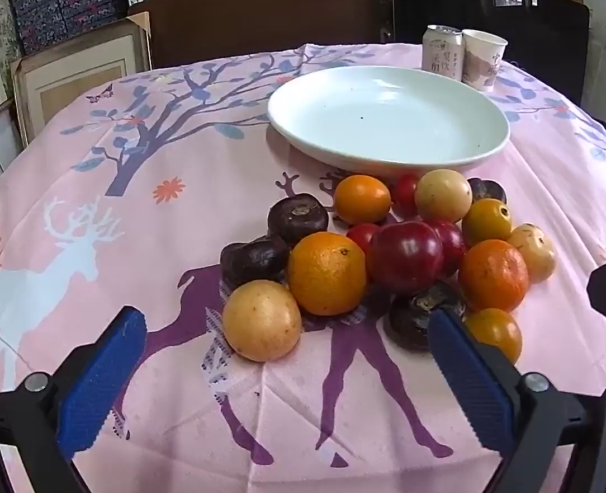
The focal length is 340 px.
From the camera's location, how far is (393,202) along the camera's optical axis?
0.261m

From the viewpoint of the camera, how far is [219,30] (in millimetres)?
993

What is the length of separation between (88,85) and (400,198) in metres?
1.260

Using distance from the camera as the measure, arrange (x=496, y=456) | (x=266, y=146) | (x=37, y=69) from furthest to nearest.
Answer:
(x=37, y=69) → (x=266, y=146) → (x=496, y=456)

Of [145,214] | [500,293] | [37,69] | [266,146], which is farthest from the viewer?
[37,69]

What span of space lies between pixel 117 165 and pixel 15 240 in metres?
0.143

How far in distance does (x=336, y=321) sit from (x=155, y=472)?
13.2cm

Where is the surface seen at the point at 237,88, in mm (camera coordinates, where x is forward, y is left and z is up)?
(457, 94, 229)

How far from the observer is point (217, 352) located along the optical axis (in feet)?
0.605

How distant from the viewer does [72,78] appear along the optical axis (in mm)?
958

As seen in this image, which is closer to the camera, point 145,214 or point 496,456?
point 496,456

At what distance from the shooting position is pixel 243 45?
3.400 feet

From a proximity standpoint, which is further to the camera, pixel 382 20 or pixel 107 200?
pixel 382 20

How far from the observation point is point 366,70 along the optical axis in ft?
1.368

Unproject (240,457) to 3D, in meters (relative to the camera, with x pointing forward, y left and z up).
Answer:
(0.142, 0.029, -0.103)

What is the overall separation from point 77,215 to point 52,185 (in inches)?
3.01

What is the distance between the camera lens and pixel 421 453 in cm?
13.8

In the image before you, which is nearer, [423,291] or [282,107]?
[423,291]

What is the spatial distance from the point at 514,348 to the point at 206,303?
17.9cm

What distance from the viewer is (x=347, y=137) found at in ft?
1.080

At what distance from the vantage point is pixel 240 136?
35.1 cm

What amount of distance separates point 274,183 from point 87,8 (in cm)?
133.6

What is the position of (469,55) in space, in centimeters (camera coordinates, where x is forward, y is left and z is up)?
(40.7, -25.1, 27.4)
